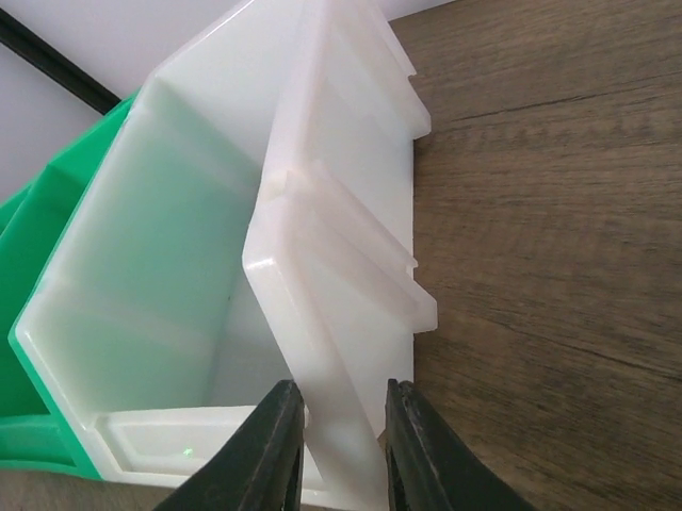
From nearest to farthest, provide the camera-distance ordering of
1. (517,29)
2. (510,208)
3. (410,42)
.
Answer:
(510,208), (517,29), (410,42)

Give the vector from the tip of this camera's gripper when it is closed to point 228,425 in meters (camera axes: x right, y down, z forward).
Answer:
(-0.029, 0.008, 0.009)

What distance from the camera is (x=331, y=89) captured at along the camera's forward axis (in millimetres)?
119

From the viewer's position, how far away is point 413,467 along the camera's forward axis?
6.4 centimetres

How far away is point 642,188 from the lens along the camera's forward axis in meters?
0.12

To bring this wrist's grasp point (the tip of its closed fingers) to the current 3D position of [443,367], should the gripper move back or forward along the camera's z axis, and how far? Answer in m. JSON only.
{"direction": "forward", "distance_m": 0.035}

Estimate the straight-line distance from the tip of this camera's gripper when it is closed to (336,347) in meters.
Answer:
0.02

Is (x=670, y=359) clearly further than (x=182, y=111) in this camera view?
No

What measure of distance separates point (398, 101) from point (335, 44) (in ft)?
0.14

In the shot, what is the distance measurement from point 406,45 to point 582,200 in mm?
150

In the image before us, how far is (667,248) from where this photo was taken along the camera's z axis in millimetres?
109

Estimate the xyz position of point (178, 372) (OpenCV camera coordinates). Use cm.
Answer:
(-6.4, 4.6, 16.4)

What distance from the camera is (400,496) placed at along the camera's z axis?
7.6cm

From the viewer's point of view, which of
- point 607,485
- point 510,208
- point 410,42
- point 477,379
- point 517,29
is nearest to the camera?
point 607,485

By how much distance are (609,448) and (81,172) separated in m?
0.30

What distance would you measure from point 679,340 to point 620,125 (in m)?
0.07

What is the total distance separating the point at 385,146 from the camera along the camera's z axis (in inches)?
5.85

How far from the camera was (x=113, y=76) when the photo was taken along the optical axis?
53.6 centimetres

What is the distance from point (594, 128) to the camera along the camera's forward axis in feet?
0.45

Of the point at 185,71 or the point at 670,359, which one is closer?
the point at 670,359

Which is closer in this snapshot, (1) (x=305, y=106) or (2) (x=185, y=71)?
(1) (x=305, y=106)

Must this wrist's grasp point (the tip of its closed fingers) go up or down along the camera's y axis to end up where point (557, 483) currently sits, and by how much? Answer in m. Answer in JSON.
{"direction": "down", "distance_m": 0.021}

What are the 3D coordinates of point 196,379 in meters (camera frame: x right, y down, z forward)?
(-0.059, 0.052, 0.172)

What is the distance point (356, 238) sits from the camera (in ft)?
0.36

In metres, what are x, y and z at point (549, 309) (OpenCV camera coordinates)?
(0.061, 0.016, 0.120)

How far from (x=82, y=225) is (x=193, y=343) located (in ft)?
0.21
